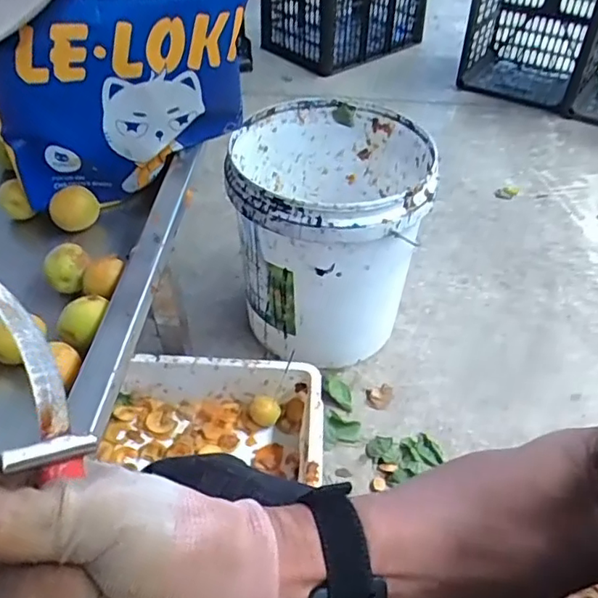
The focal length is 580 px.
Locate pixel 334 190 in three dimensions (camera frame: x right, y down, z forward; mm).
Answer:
(67, -206, 1101)

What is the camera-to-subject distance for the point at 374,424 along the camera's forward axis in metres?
0.936

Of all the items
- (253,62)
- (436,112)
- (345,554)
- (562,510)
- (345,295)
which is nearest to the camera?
(345,554)

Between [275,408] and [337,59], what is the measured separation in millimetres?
1579

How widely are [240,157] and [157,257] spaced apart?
0.460m

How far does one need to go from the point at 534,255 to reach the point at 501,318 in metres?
0.254

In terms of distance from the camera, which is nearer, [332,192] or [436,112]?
[332,192]

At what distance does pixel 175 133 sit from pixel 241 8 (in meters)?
0.136

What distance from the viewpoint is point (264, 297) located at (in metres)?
0.940

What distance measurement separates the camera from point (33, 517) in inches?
7.79

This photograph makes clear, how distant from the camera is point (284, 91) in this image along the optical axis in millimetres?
1990

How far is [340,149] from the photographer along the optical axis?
1042 millimetres

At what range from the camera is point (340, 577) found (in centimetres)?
24.3

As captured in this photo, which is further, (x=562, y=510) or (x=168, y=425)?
(x=168, y=425)

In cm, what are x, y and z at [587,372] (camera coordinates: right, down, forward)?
(52.9, 13.5, 106.5)

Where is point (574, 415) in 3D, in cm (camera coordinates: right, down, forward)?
(47.1, 19.9, 99.2)

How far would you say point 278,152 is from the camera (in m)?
1.008

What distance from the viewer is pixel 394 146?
100.6 centimetres

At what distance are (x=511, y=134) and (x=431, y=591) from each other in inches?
75.41

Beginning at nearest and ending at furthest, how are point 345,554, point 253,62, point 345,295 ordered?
point 345,554 → point 345,295 → point 253,62

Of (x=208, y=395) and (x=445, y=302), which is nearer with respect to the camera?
(x=208, y=395)

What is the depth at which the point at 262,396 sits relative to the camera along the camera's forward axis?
3.042ft

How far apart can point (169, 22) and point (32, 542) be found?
449 mm
